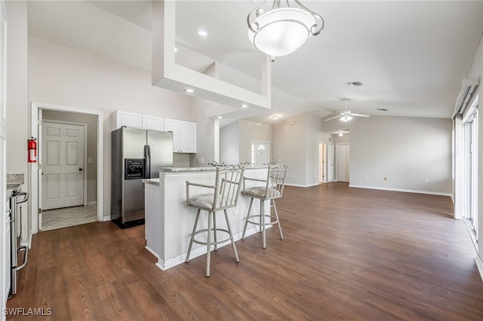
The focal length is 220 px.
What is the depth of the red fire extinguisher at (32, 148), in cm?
280.8
